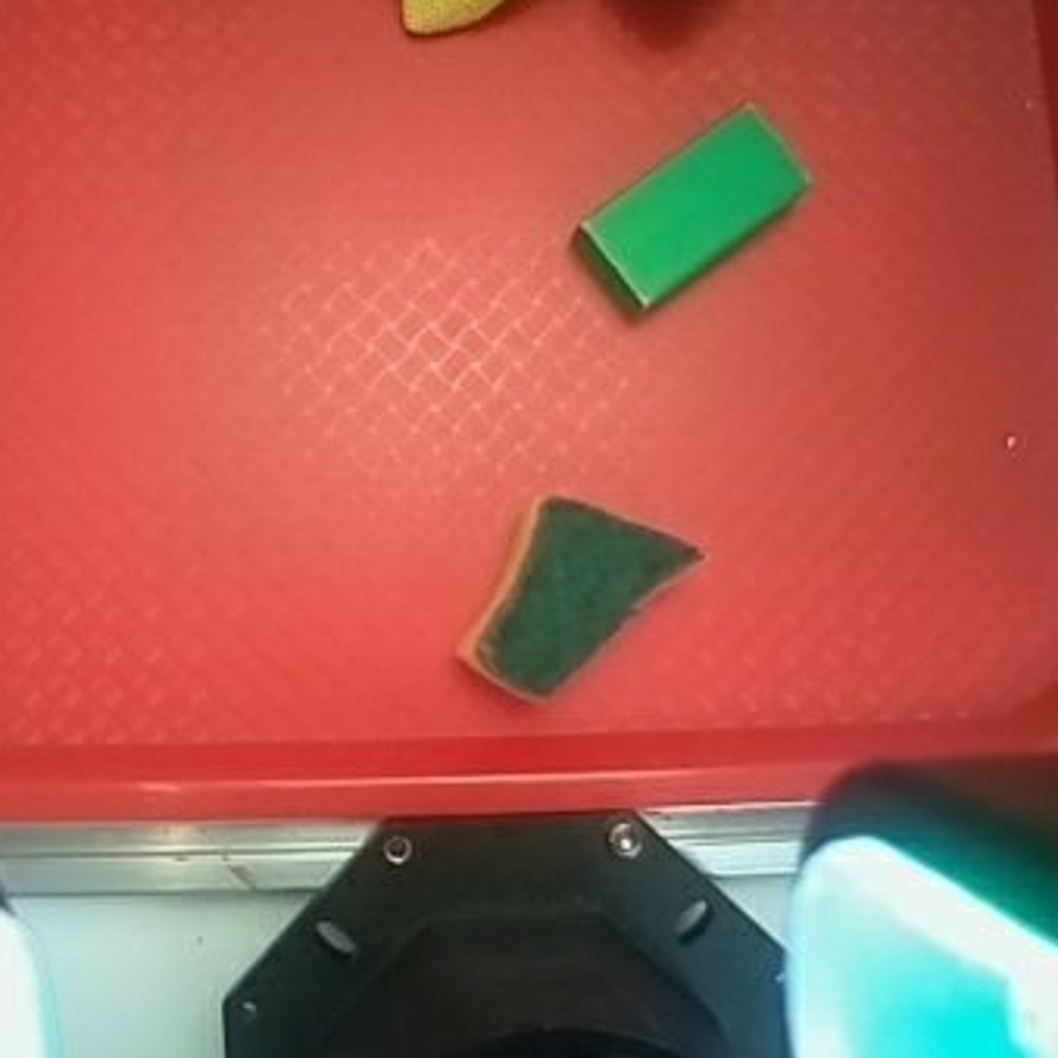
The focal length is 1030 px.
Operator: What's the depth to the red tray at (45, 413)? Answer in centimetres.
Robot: 29.3 centimetres.
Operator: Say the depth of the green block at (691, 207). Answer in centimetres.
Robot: 28.4 centimetres.
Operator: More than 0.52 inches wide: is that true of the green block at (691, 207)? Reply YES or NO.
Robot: YES.
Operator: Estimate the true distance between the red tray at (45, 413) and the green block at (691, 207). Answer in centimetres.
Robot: 19.1 centimetres.
